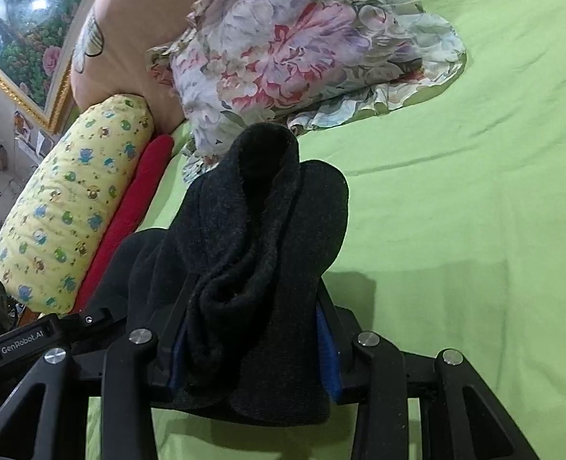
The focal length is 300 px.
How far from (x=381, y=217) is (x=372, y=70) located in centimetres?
16.2

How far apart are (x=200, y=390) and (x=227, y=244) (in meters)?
0.057

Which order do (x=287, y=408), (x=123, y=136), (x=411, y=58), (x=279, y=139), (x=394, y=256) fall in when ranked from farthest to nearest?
(x=123, y=136), (x=411, y=58), (x=394, y=256), (x=279, y=139), (x=287, y=408)

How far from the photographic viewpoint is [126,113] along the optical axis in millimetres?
520

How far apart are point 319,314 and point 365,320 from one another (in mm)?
104

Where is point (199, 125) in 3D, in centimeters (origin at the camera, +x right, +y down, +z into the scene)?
(-12.7, -16.0, 41.9)

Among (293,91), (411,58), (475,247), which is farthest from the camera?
(293,91)

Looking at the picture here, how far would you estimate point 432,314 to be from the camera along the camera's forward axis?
0.159 metres

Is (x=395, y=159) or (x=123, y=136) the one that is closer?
(x=395, y=159)

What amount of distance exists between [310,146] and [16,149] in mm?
2218

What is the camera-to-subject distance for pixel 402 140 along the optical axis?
23.9 cm

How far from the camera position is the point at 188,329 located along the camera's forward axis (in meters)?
0.088

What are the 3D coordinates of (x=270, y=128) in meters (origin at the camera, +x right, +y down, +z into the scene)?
(-0.005, -0.041, 0.114)

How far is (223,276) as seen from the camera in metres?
0.096

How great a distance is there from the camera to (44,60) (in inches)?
27.23

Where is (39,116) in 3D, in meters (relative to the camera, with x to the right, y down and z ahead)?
(-1.183, -0.535, 0.987)

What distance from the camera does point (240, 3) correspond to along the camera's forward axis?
0.281 metres

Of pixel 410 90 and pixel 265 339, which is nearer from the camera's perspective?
pixel 265 339

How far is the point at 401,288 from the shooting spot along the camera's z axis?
0.184 meters

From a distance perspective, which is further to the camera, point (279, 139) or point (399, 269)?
point (399, 269)

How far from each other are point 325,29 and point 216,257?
0.921 feet

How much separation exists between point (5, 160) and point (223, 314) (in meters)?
2.785

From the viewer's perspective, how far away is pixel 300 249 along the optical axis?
0.359 feet
